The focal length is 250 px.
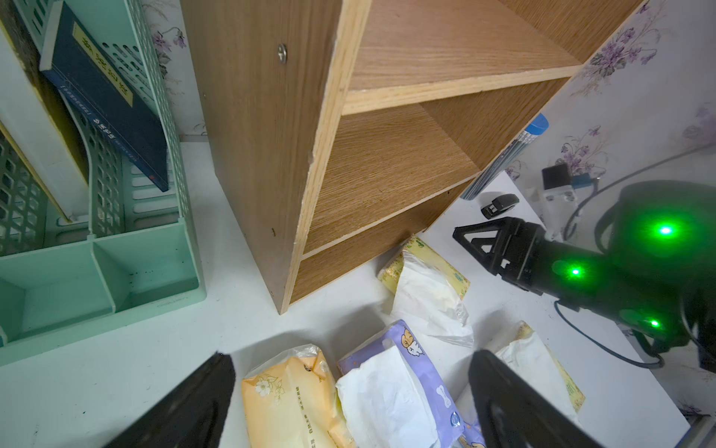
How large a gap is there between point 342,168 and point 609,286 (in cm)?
28.6

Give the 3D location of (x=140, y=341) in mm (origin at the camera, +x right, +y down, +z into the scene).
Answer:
(-255, 135, 299)

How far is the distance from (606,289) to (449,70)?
0.246m

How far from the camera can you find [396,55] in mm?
142

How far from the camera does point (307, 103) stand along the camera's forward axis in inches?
4.50

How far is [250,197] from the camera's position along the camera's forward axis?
0.269 metres

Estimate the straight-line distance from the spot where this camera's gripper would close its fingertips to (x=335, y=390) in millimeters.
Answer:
252

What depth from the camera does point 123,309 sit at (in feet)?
0.952

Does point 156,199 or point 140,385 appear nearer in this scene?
point 140,385

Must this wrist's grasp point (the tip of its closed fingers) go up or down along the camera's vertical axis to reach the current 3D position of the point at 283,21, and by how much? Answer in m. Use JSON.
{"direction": "up", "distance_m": 0.132}

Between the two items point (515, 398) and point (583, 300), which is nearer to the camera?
point (515, 398)

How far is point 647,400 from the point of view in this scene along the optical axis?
475 mm

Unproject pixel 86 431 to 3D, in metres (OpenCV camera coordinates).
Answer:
(-0.270, 0.199, 0.252)

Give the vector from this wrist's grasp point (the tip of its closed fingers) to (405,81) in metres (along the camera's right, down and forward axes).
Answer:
(0.027, -0.119, 0.036)

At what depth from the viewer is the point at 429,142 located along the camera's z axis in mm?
380

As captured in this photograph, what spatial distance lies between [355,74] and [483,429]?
14.4 cm

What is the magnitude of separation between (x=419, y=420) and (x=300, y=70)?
1.068 feet

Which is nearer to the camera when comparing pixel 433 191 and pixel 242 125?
pixel 242 125

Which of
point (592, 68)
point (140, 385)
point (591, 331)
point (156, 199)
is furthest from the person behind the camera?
point (592, 68)

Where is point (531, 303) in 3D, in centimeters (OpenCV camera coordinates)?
(36.1, 15.6, 50.9)

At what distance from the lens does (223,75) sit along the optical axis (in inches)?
8.04

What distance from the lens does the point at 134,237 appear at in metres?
0.279

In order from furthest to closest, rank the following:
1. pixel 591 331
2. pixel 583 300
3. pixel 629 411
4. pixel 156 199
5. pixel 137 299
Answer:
pixel 591 331
pixel 629 411
pixel 156 199
pixel 137 299
pixel 583 300

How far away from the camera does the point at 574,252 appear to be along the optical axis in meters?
0.266

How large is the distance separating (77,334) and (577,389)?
672mm

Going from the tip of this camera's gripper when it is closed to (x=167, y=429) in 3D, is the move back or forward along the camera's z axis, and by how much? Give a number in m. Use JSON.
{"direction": "back", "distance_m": 0.033}

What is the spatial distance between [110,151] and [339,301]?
396 millimetres
